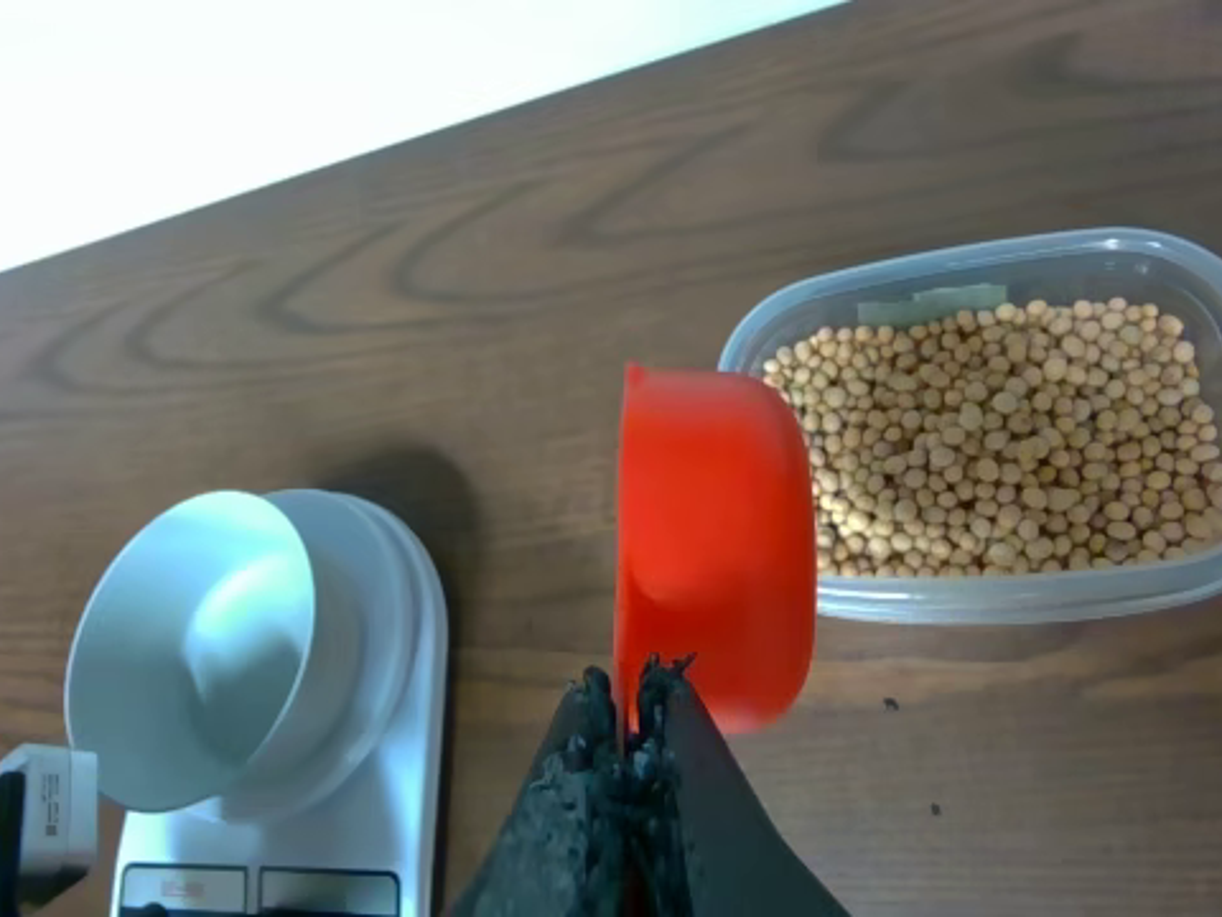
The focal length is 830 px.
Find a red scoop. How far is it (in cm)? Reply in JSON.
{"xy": [719, 538], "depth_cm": 11.1}
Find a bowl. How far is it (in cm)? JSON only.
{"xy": [1141, 266], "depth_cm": 25.5}
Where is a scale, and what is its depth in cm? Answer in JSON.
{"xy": [311, 844], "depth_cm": 32.7}
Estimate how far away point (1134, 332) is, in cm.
26.2
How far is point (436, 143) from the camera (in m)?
0.498
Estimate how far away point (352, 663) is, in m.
0.318
